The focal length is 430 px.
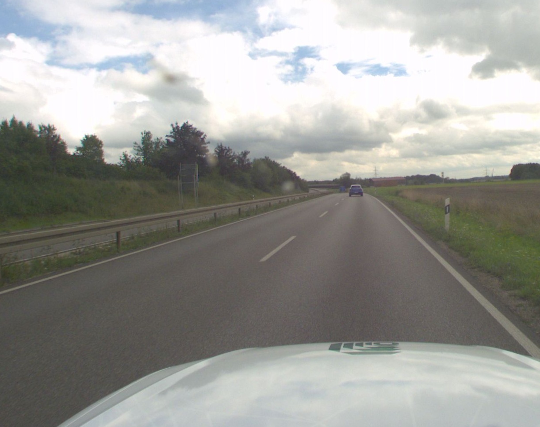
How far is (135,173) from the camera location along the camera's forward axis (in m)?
61.6

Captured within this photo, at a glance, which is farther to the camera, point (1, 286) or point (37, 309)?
point (1, 286)

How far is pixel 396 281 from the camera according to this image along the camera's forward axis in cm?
644

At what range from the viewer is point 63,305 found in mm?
6564

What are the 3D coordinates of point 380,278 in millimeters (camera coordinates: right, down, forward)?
(1775, 1010, 6663)

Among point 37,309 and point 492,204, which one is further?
point 492,204

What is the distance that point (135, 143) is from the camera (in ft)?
228

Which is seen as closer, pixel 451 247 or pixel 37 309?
pixel 37 309

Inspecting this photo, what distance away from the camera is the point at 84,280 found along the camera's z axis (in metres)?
8.22

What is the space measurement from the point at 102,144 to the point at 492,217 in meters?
51.0

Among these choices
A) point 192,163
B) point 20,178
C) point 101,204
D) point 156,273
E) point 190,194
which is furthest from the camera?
point 190,194

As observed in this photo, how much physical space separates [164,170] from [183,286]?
172 ft

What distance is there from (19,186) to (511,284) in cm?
3933

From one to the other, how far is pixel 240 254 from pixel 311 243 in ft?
6.64

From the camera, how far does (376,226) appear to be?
1455 centimetres

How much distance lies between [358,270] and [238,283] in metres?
2.04

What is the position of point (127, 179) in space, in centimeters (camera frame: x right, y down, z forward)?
(-1726, -449, 5938)

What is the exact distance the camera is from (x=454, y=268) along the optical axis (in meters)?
7.05

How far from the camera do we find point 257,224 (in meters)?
18.0

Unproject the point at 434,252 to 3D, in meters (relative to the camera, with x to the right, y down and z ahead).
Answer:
(3.53, 0.84, 8.71)

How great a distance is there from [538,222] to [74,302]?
12.6m

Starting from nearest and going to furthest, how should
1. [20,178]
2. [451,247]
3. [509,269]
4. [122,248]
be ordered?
[509,269] < [451,247] < [122,248] < [20,178]

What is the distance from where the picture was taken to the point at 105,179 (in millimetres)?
55248
